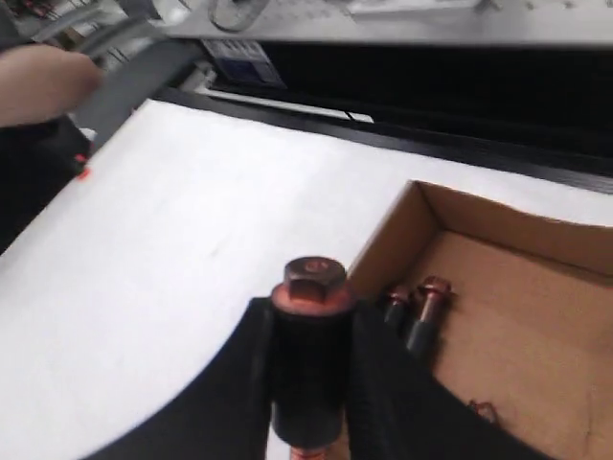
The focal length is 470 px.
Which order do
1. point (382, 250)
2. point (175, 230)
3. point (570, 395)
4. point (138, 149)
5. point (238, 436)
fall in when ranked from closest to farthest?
point (238, 436)
point (570, 395)
point (382, 250)
point (175, 230)
point (138, 149)

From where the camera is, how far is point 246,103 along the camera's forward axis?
557 mm

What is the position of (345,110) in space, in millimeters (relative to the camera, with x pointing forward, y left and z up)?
(463, -32, 98)

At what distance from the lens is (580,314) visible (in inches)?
9.21

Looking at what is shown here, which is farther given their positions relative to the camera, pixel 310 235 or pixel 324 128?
pixel 324 128

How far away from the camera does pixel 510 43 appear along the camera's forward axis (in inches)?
11.84

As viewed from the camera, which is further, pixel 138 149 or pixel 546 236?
pixel 138 149

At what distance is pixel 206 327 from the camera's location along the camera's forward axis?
1.140 feet

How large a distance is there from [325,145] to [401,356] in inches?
13.07

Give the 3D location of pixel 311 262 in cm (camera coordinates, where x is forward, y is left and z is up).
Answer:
(11.8, 0.0, -1.3)

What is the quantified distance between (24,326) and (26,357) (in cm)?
4.2

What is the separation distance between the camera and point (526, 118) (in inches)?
13.10

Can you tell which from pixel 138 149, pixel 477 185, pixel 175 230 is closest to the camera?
pixel 477 185

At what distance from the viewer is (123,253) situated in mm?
455

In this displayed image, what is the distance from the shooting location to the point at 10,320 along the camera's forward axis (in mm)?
476

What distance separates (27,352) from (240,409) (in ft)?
1.45

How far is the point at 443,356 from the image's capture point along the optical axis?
0.826ft

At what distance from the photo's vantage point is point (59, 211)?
0.57 m

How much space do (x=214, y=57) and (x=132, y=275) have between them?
0.959 ft

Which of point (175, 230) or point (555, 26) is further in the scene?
point (175, 230)

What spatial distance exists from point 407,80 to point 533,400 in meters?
0.25

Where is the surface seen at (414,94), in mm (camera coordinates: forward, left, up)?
(389, -84, 95)

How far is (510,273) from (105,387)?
0.30 m
